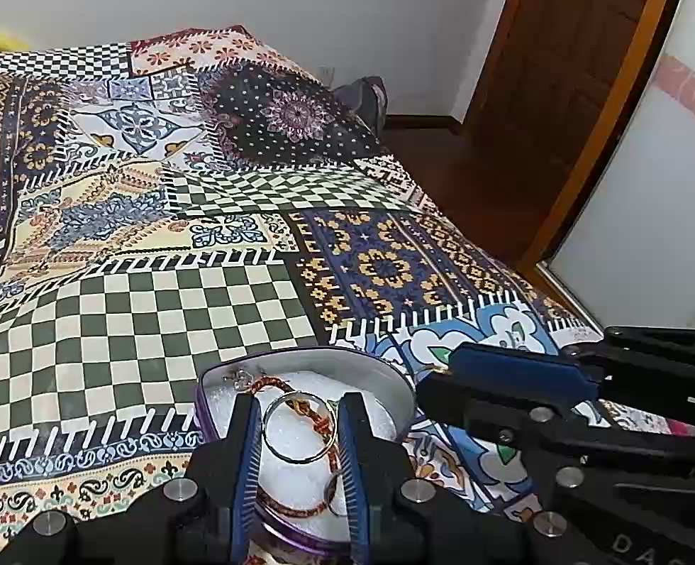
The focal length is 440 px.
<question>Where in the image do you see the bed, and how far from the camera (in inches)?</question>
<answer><131, 331>, 8.4 inches</answer>
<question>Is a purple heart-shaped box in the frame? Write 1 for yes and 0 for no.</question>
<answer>1</answer>
